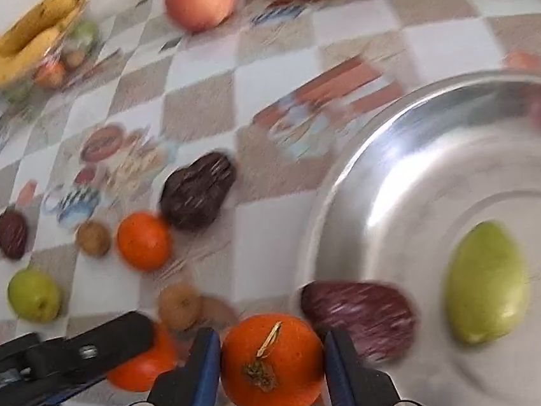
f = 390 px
1. Need to know how long the dark wrinkled fruit at (193, 193) is before moving on. (Unit: metres) No need to be exact. Answer in JSON.
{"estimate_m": 0.05}
2. Does the dark wrinkled fruit at (193, 193) stretch wider than 0.06 m? Answer in JSON.
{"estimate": false}
3. Which one's further back, the green pear at (487, 277) or the dark wrinkled fruit at (193, 193)? Answer in JSON.
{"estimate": "dark wrinkled fruit"}
